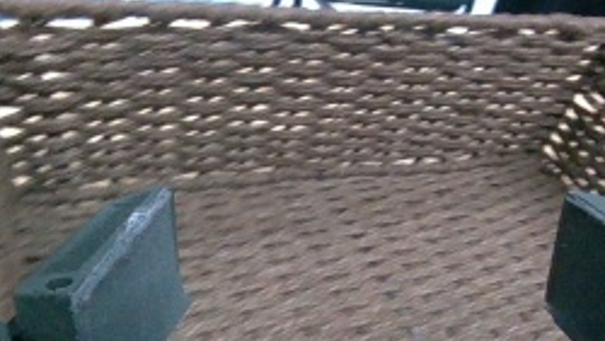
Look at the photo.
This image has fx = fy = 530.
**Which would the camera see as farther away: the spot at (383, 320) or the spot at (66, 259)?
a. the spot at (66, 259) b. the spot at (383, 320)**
b

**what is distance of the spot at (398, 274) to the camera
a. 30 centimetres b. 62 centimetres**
a

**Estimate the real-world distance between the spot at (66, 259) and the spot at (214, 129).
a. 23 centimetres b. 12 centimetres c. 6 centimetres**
a

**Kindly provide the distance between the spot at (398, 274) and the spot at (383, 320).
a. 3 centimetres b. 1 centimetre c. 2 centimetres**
a

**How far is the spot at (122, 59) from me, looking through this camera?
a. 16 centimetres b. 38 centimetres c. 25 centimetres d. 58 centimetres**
c

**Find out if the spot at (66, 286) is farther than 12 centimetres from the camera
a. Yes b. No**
b

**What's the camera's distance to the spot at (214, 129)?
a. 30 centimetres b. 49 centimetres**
a

